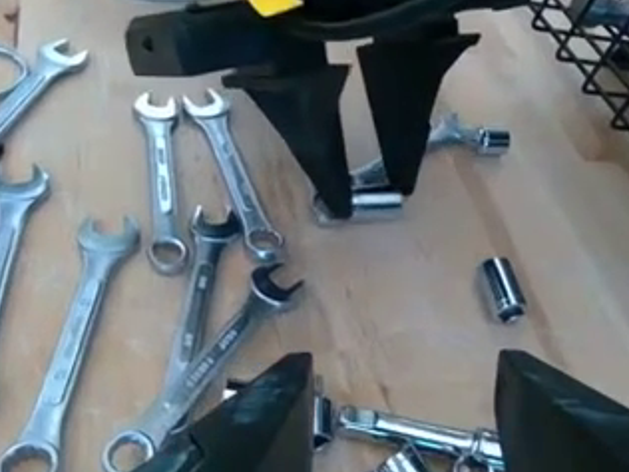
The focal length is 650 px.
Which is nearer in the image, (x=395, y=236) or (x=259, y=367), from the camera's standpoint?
(x=259, y=367)

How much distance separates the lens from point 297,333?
0.851 feet

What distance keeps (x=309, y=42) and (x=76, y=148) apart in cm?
12.7

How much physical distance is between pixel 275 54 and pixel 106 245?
0.103 metres

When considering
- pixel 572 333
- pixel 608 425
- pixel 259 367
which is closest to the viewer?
pixel 608 425

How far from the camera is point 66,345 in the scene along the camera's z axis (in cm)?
23.4

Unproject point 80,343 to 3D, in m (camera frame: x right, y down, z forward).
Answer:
(-0.085, 0.039, 0.236)

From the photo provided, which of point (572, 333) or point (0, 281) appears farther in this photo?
point (572, 333)

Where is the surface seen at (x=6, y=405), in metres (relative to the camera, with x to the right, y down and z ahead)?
(-0.104, 0.058, 0.219)

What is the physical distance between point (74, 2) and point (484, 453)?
1.062 feet

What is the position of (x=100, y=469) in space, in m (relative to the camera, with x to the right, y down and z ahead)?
(-0.070, 0.077, 0.211)

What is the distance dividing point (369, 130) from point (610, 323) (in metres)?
0.159

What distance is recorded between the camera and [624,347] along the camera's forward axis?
287 millimetres

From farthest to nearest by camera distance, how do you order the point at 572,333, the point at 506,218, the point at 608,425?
the point at 506,218 → the point at 572,333 → the point at 608,425

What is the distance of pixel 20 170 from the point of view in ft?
0.948

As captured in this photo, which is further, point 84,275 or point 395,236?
point 395,236

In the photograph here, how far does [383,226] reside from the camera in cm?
30.8

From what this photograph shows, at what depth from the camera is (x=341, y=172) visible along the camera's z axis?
27.9 centimetres

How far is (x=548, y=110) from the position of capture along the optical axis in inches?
15.78

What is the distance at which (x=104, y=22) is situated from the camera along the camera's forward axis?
1.208 feet

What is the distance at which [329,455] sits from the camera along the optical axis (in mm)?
227

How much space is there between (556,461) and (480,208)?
0.256 meters

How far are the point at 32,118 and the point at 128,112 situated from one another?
43mm
